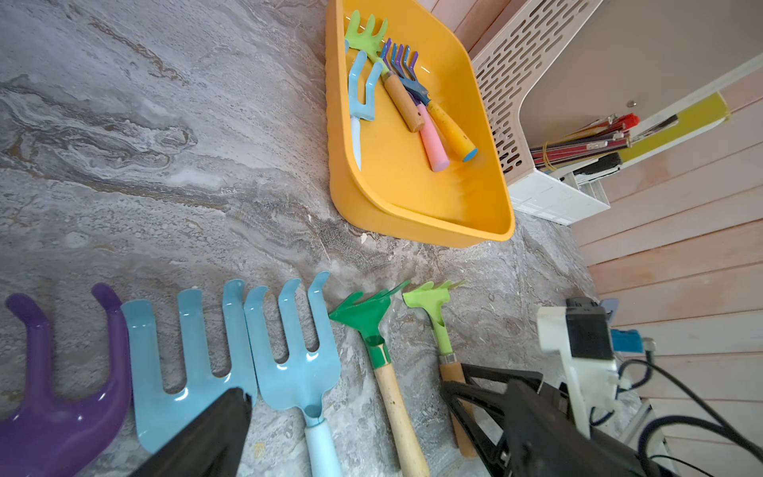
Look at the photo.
1. Estimate the left/right move needed to align the gripper with the pink handle at pixel [433, 144]. Measure in centimeters. Roughly is fine.
8 cm right
2. Along the direction of approach, how far does the pink handle at pixel [433, 144] lie ahead of the tips? Measure in centimeters. Roughly is fine.
34 cm
3. Need the vertical delta between the gripper's pointing axis and the pink handle at pixel [433, 144] in tool coordinates. Measure in centimeters. Roughly is fine.
3 cm up
